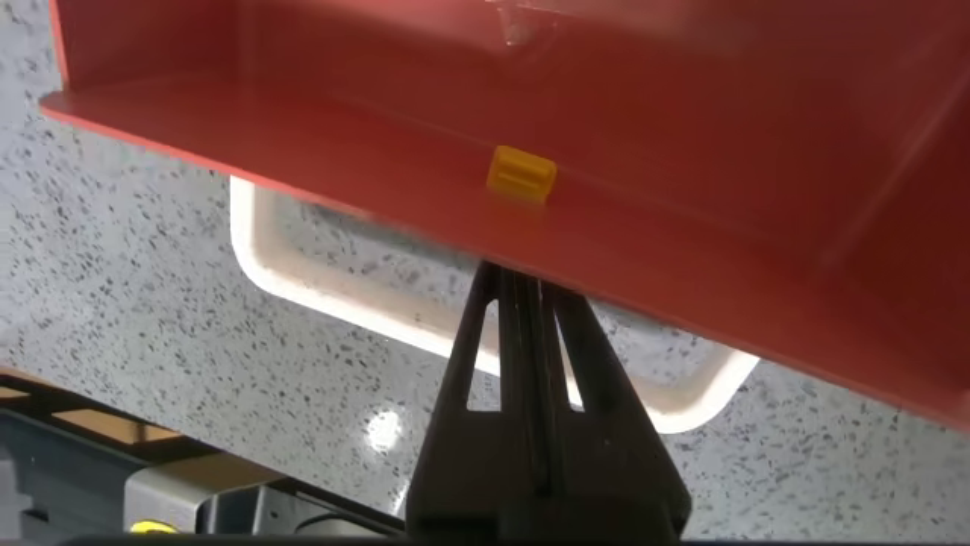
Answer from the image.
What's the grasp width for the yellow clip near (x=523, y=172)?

The yellow clip near (x=523, y=172) is approximately 10 mm in width.

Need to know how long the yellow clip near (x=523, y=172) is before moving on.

Based on the photo, the length of the yellow clip near (x=523, y=172) is estimated at 16 mm.

